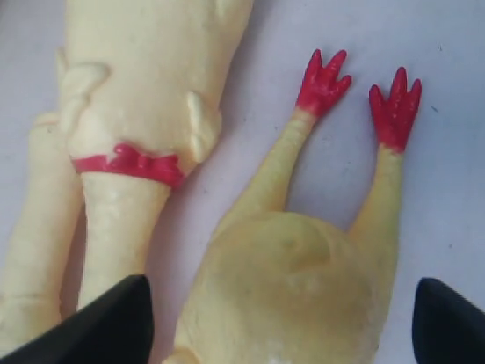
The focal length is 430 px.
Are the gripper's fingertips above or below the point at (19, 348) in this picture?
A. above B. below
A
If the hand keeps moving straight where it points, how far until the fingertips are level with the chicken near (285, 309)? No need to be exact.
19 millimetres
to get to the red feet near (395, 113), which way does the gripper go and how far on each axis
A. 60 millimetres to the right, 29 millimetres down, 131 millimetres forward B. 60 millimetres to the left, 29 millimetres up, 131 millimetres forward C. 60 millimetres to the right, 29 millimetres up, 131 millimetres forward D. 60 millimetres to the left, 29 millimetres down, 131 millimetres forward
C
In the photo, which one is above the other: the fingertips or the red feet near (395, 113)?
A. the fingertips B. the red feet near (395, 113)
B
